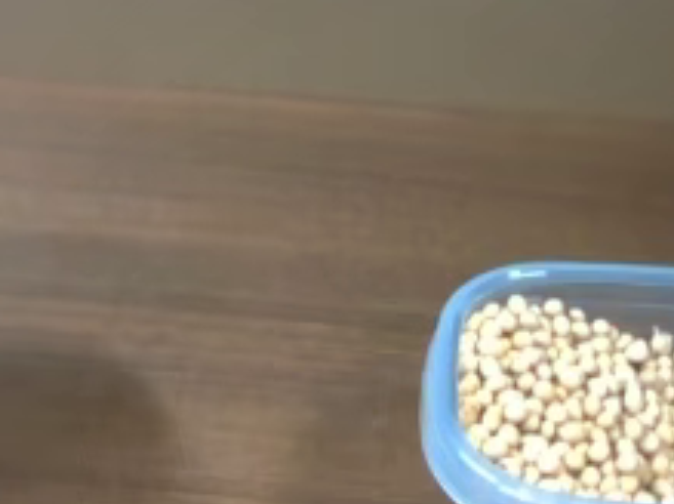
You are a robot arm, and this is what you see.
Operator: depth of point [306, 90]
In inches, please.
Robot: 25 in.
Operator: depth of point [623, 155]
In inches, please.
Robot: 23 in.
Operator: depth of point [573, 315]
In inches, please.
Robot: 13 in.
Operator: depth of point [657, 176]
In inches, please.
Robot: 22 in.
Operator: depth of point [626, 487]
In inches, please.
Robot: 11 in.
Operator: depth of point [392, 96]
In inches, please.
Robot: 25 in.
